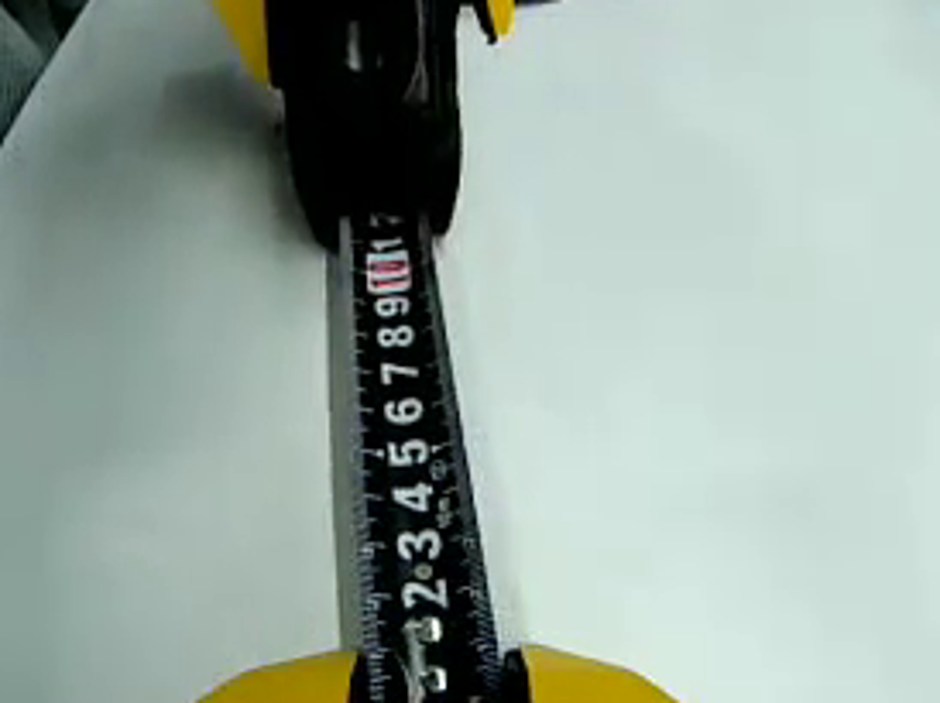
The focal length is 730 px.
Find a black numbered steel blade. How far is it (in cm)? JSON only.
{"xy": [427, 642], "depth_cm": 11.4}
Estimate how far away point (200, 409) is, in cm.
16.2
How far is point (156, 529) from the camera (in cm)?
14.3
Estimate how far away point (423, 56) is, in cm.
17.5
